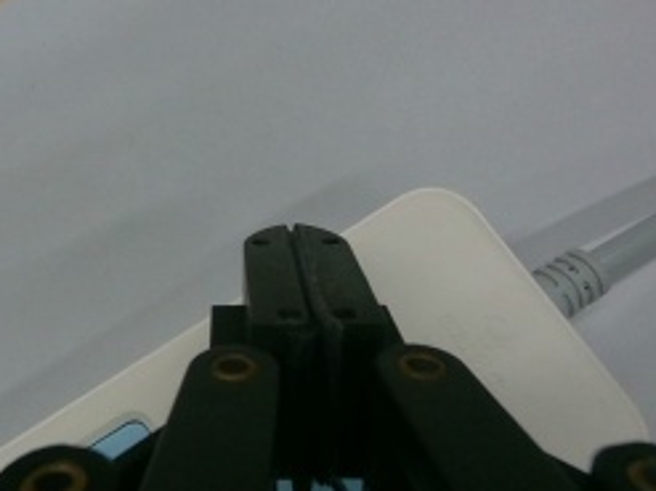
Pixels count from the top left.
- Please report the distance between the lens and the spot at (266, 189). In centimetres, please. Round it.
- Around 16 centimetres.
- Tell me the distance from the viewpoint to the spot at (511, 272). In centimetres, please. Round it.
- The camera is 13 centimetres from the spot at (511, 272).
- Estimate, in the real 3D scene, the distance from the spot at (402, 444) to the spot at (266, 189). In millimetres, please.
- Straight line: 105 millimetres.
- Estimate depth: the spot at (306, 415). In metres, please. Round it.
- Its depth is about 0.08 metres.
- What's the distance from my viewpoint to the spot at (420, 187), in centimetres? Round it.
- 16 centimetres.
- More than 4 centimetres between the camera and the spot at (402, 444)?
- yes
